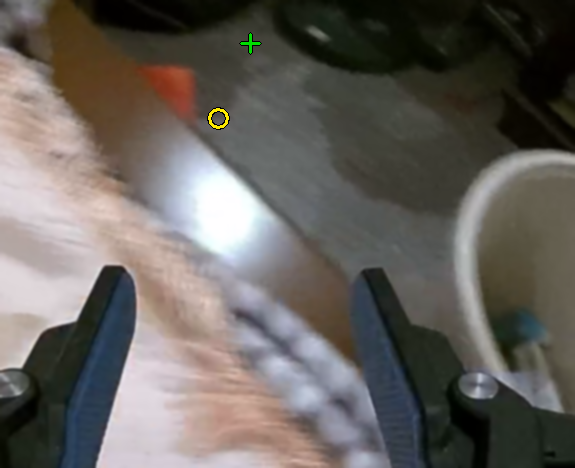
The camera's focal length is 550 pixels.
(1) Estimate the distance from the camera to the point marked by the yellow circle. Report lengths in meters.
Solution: Roughly 0.986 metres
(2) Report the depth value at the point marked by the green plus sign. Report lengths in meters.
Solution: Roughly 1.128 metres
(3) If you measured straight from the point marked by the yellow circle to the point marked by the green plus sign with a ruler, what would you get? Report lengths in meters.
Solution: Roughly 0.250 metres
